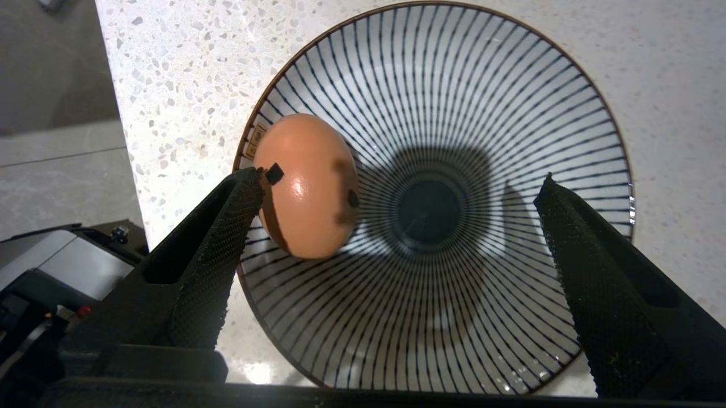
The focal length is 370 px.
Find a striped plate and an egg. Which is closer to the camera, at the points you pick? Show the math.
Striped plate: at (431, 68), depth ≈ 16.5 cm
Egg: at (306, 184), depth ≈ 13.1 cm
Compare the depths: 13.1 < 16.5
Closer to the camera: egg
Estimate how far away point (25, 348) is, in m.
0.680
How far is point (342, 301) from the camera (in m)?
0.174
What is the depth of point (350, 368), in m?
0.165
